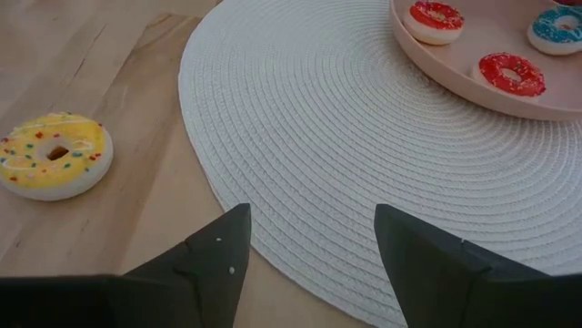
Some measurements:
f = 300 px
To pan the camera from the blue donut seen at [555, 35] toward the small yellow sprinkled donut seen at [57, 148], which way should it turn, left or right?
left
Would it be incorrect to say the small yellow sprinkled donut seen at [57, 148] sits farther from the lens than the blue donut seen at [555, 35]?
yes
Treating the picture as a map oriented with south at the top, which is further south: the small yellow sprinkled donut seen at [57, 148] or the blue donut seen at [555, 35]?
the blue donut
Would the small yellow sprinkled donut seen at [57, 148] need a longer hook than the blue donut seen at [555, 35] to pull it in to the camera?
no
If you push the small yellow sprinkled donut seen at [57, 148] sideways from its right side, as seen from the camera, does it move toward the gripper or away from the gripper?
away from the gripper
